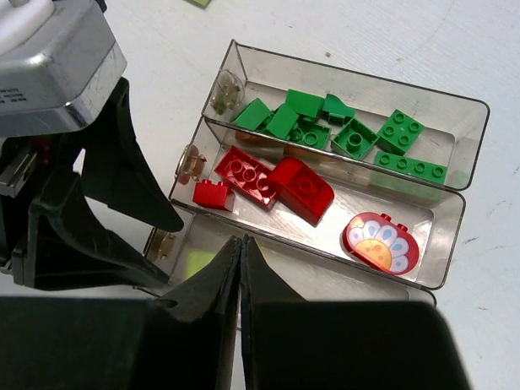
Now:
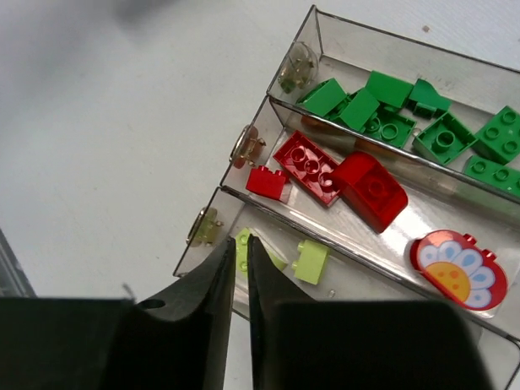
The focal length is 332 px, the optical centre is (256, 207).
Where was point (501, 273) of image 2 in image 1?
[412, 240]
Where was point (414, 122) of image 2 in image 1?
[329, 129]
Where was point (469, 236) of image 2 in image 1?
[385, 215]
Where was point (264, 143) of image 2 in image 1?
[205, 159]
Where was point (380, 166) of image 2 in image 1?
[307, 167]
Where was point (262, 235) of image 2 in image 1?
[212, 242]
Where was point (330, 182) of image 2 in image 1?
[267, 187]
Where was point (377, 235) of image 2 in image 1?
[312, 225]
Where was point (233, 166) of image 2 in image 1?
[178, 182]
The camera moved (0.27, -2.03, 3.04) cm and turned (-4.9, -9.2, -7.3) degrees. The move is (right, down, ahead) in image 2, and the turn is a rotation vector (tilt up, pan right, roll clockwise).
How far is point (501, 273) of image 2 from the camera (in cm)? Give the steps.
Match in image 1: (412, 240)
Lens distortion: small
Corrected for the turn = (412, 240) rotated by (4.9, 9.2, 7.3) degrees = (477, 238)
Disparity in y = 238 - 273 = -35 px
Pixels from centre = 238 - 207 = 31 px
Depth = (focal length × move down - pixels from centre × move ahead) / disparity = (332 × (-2.03) - 31 × 3.04) / (-35) = (-673.96 - 94.24) / (-35) = -768.2 / (-35) = 21.9 cm
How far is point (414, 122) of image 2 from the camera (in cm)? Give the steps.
Match in image 1: (329, 129)
Lens distortion: small
Corrected for the turn = (329, 129) rotated by (4.9, 9.2, 7.3) degrees = (402, 108)
Disparity in y = 108 - 122 = -14 px
Pixels from centre = 108 - 207 = -99 px
Depth = (focal length × move down - pixels from centre × move ahead) / disparity = (332 × (-2.03) - (-99) × 3.04) / (-14) = (-673.96 - (-300.96)) / (-14) = -373 / (-14) = 26.6 cm
